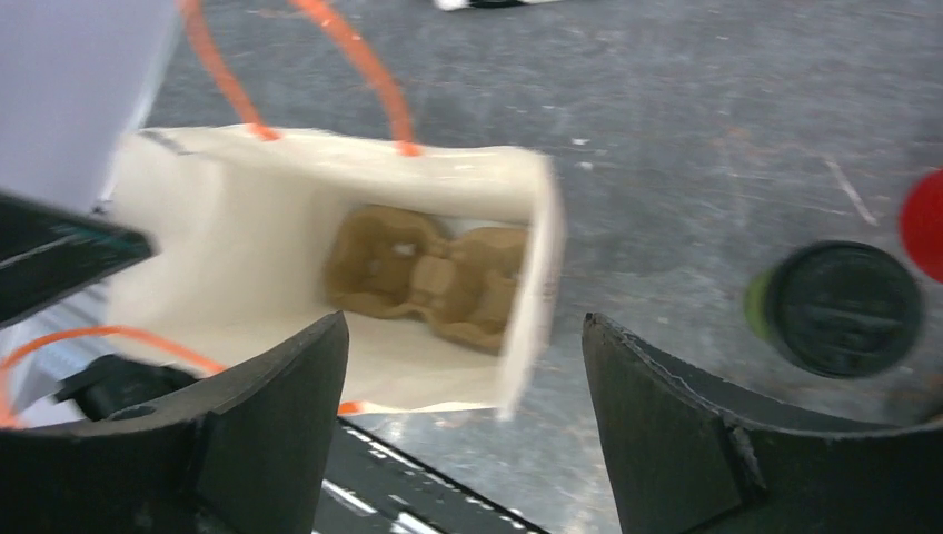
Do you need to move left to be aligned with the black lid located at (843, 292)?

no

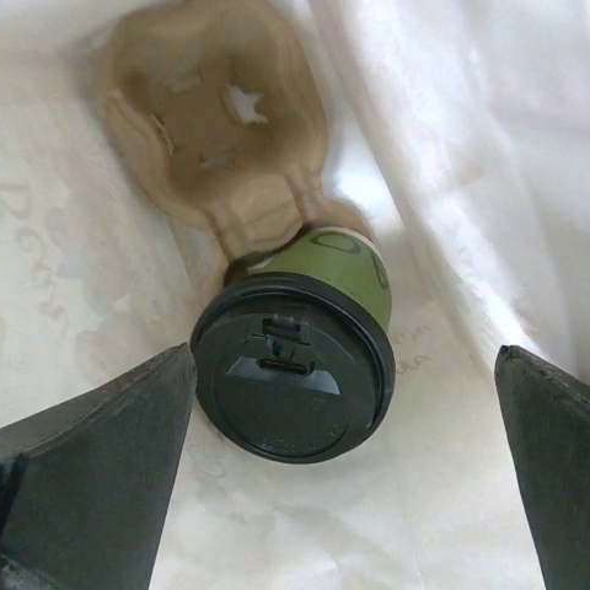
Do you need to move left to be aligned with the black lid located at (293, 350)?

yes

